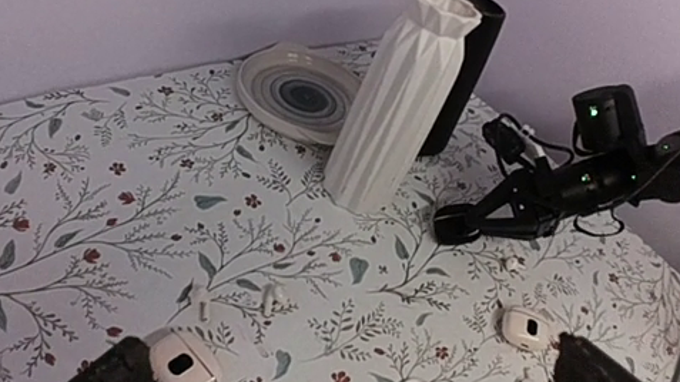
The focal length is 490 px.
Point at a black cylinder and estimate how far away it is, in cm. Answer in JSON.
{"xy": [481, 44], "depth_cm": 54.4}
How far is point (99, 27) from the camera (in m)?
0.49
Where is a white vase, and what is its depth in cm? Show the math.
Pixel: (405, 87)
Edges: (363, 83), (435, 116)
Size in the image = sqrt((435 - 363)^2 + (116 - 83)^2) = 79 px
Real size: about 7.4 cm
Depth = focal length * real size / size in the image = 490 * 7.4 / 79 = 45.9 cm
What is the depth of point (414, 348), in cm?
40.3
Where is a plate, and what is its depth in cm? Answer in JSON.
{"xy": [291, 87], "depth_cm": 64.1}
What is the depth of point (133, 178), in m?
0.45
